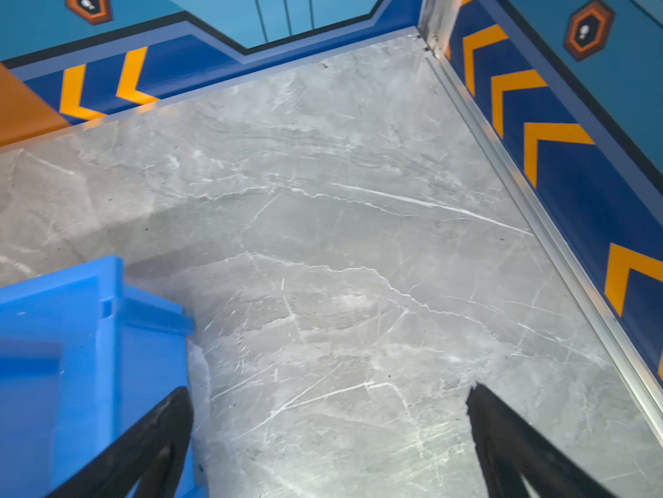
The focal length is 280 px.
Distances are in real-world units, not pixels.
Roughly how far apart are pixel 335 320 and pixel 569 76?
339 mm

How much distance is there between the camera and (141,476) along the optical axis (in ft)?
0.24

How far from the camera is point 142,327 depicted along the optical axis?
0.711ft

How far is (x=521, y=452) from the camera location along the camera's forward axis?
69mm

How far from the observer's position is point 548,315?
277mm

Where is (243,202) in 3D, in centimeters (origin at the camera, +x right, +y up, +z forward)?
(-10.6, 5.3, 33.6)

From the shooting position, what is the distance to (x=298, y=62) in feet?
1.39

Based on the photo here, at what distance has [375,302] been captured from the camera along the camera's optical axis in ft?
0.95

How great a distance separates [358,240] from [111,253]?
0.939 feet

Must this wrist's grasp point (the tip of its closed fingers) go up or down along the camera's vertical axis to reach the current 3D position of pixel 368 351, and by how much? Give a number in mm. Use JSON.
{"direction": "down", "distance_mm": 45}

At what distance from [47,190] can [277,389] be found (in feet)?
1.26

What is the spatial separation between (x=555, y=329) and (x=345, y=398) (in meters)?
0.21

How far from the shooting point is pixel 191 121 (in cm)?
38.4

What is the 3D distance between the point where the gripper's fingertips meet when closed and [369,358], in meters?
0.19

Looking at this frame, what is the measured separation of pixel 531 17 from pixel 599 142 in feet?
0.50

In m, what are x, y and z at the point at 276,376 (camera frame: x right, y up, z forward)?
(-0.053, -0.114, 0.271)

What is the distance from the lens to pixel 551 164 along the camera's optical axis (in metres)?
0.34

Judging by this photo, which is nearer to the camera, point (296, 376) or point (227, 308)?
point (296, 376)

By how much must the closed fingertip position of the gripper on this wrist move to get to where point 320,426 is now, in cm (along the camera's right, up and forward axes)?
(-0.9, -10.1, 16.0)

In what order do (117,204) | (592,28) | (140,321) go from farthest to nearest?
(117,204) → (592,28) → (140,321)

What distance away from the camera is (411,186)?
1.083 ft

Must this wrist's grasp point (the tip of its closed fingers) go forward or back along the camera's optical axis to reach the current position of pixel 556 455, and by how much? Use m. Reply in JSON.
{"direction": "back", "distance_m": 0.030}

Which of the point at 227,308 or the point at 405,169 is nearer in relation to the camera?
the point at 227,308

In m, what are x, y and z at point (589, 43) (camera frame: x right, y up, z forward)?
(0.245, 0.182, 0.260)

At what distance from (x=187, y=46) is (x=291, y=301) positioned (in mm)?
360

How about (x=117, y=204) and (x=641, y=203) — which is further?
(x=117, y=204)

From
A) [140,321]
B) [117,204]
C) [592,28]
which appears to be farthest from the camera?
[117,204]
